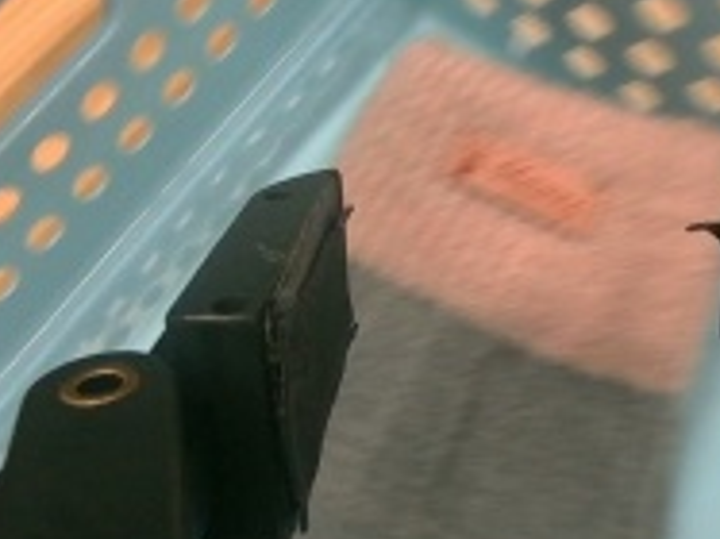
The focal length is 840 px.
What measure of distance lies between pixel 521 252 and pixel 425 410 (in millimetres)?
36

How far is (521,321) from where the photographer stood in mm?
159

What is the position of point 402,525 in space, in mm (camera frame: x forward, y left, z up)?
(161, -9, -49)

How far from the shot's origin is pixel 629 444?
6.12 inches

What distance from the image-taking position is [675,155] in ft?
0.518

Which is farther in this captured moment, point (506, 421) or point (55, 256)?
point (55, 256)

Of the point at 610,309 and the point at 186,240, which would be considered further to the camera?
the point at 186,240

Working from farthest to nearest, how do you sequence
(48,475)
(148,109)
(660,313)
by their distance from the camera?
(148,109) → (660,313) → (48,475)

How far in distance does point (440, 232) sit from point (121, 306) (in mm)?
92

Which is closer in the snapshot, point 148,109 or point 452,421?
point 452,421

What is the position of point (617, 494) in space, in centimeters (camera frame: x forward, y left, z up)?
(15.5, -4.9, -4.3)

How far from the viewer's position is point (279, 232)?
3.74 inches

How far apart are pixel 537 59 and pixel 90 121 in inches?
4.03

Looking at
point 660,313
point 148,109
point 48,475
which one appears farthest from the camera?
point 148,109

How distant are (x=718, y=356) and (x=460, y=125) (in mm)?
79

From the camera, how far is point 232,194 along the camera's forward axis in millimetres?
220

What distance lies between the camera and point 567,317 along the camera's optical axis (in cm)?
15.7

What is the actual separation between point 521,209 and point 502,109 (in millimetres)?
21

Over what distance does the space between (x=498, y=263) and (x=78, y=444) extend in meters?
0.104

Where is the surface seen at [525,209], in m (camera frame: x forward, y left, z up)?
(0.160, -0.032, 0.012)

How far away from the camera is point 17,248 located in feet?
0.651

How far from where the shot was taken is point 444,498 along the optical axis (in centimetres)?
16.0

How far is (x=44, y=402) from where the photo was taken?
76mm
